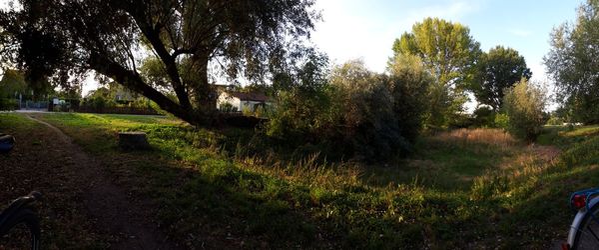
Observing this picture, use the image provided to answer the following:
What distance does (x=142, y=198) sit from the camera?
8.10 m

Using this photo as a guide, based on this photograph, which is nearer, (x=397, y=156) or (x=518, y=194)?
(x=518, y=194)

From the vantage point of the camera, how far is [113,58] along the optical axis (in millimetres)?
13352

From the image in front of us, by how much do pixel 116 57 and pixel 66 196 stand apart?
22.1 feet

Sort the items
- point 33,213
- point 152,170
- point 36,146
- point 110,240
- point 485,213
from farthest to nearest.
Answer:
point 36,146 → point 152,170 → point 485,213 → point 110,240 → point 33,213

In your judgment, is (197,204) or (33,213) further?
(197,204)

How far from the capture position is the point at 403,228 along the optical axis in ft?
23.2

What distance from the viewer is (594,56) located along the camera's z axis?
2666 cm

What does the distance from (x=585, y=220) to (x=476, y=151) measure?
21707 mm

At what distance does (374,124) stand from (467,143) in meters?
11.1

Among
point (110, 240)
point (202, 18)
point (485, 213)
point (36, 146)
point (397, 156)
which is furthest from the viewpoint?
point (397, 156)

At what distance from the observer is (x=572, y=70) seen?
27.2 meters

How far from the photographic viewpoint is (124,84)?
51.4 ft

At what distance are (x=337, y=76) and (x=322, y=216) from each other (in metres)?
14.7

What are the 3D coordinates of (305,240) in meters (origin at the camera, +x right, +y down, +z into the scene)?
(0.10, 1.73, 6.76)

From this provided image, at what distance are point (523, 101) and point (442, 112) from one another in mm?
11449

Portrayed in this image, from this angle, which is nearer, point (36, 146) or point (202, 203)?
point (202, 203)

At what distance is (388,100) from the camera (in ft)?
69.6

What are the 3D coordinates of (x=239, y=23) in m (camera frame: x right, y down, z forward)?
(-1.99, -3.33, 14.80)

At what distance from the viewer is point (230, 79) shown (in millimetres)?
17859

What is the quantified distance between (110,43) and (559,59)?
88.1ft

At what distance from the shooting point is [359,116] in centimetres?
2044

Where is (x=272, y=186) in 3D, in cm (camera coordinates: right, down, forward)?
(-54, 120, 878)
